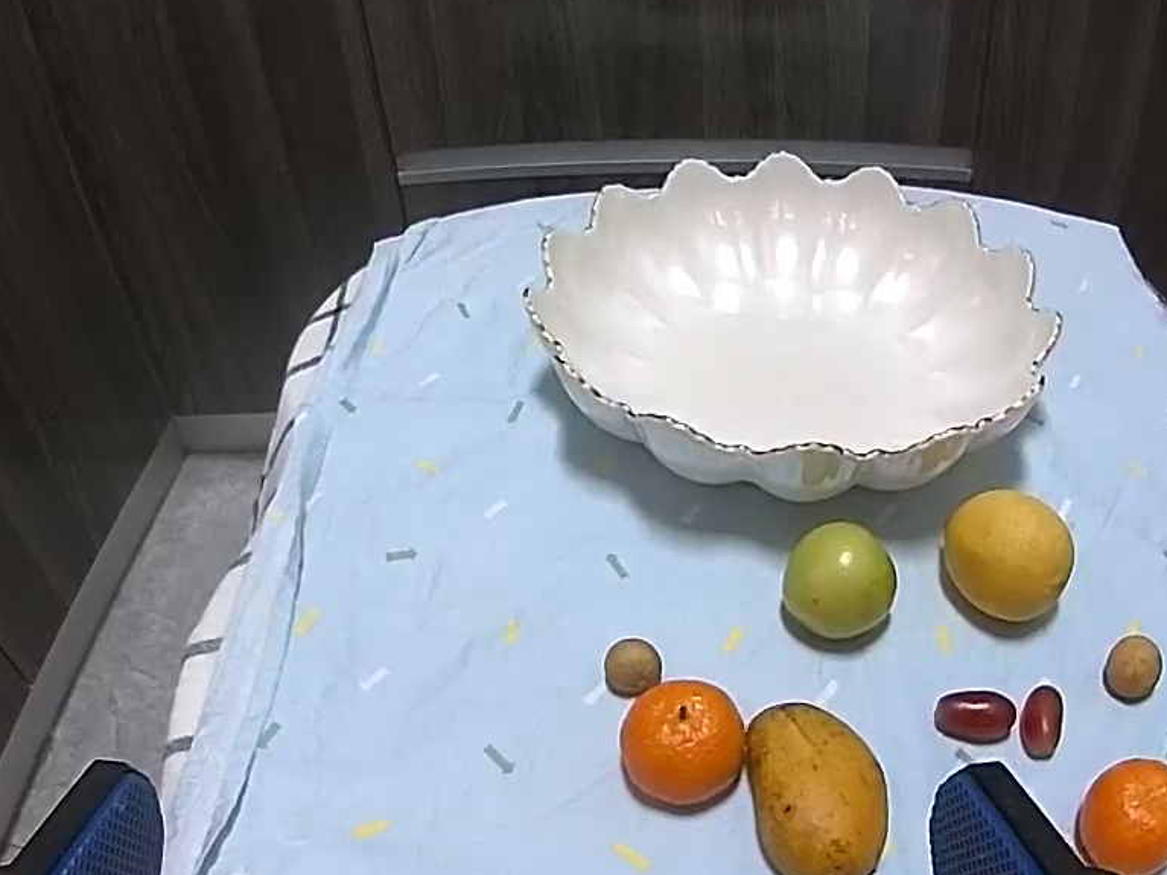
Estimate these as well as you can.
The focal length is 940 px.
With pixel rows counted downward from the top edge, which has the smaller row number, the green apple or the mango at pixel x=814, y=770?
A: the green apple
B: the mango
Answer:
A: the green apple
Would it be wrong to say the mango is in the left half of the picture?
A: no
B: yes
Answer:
B: yes
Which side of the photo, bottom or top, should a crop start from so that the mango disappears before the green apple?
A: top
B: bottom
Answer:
B: bottom
